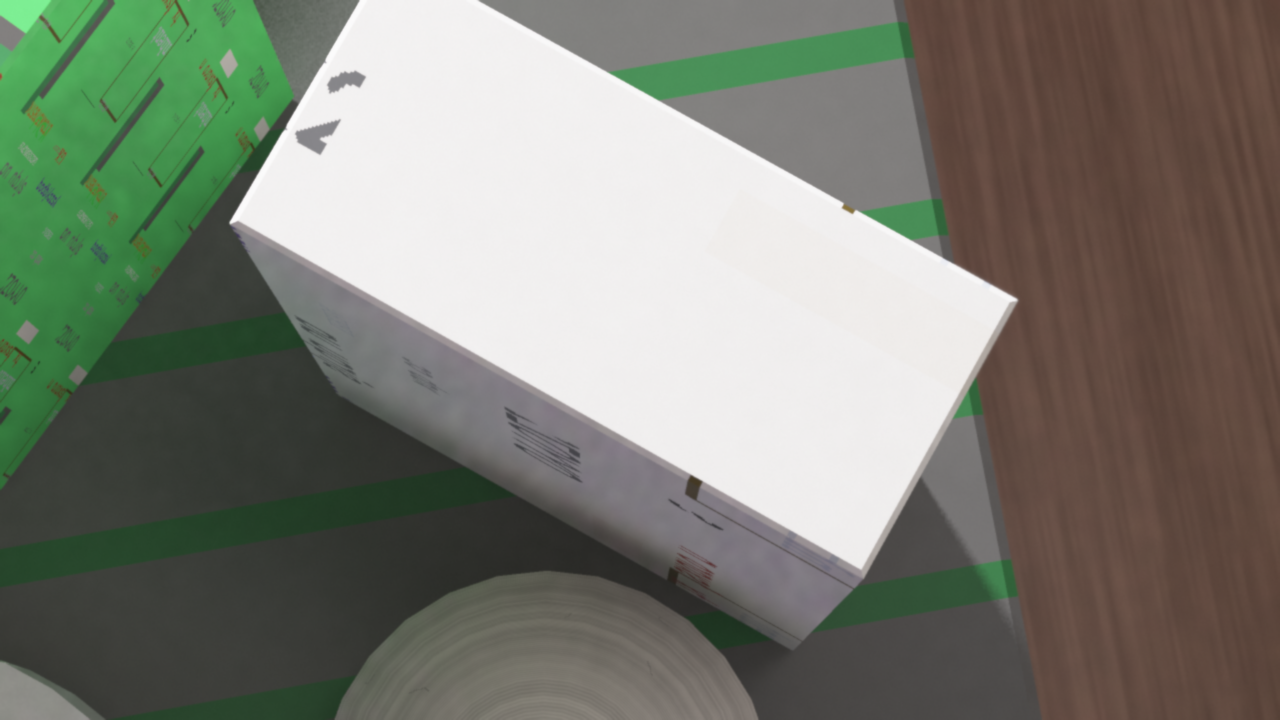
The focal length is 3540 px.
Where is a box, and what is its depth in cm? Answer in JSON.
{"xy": [612, 308], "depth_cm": 42.9}
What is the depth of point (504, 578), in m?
0.552
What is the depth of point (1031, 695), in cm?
59.4
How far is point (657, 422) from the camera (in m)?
0.427
